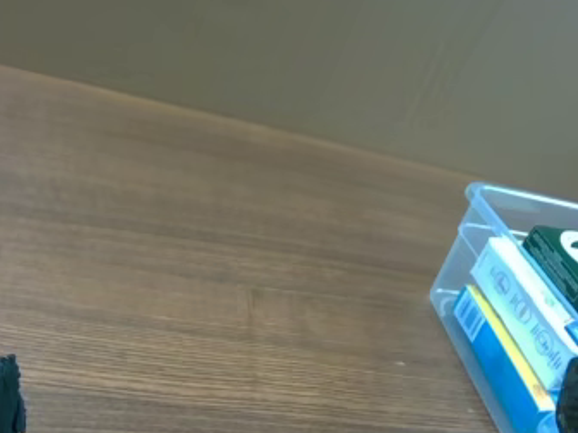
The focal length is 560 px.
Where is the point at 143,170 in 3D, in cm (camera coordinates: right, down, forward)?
(-12.3, -3.9, 47.4)

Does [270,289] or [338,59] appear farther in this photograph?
[338,59]

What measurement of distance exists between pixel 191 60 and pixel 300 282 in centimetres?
28.6

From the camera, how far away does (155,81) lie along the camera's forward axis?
58.3cm

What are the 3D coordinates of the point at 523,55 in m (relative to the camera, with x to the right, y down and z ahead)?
(0.263, -0.180, 0.613)

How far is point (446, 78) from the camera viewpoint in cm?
61.9

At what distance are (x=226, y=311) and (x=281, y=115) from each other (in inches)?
12.33

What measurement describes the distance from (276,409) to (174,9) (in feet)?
1.317

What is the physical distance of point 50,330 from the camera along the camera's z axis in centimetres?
31.0

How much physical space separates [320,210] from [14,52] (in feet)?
1.127

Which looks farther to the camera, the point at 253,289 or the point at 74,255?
the point at 253,289

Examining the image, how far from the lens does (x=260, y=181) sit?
1.705 feet

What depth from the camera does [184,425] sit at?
0.288 meters

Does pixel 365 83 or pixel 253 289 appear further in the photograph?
pixel 365 83

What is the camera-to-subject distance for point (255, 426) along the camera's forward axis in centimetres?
30.1

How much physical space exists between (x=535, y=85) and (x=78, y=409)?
0.584 metres

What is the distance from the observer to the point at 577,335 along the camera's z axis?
0.989 ft

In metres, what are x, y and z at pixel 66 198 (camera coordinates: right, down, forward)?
(-0.164, -0.014, 0.411)

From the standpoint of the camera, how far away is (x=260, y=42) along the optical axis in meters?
0.572

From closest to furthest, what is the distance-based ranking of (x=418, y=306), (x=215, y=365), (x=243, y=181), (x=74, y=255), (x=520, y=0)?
(x=215, y=365), (x=74, y=255), (x=418, y=306), (x=243, y=181), (x=520, y=0)

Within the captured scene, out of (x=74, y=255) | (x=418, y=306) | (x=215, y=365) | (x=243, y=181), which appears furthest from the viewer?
(x=243, y=181)

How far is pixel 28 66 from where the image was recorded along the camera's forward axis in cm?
55.8

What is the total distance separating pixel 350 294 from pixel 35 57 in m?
0.395
